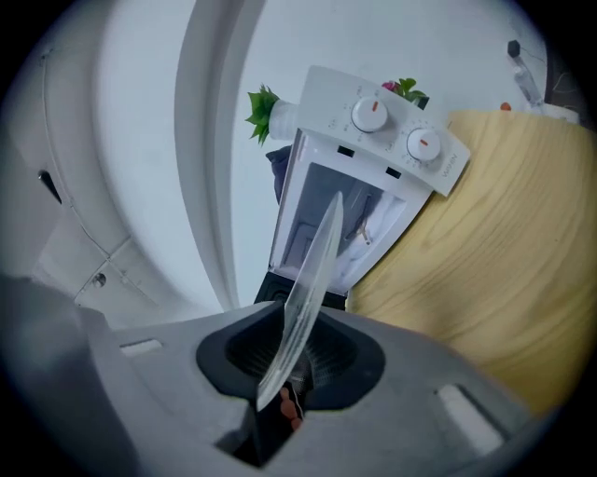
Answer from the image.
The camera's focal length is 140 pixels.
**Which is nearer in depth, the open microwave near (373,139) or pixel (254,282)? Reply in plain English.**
The open microwave near (373,139) is nearer the lens.

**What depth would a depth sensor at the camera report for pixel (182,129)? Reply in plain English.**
It's roughly 0.360 m from the lens.

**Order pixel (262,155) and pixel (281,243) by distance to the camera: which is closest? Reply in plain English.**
Pixel (281,243) is closer to the camera.

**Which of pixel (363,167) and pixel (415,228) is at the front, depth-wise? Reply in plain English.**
Should be pixel (363,167).

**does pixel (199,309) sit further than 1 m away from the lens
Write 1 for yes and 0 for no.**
1

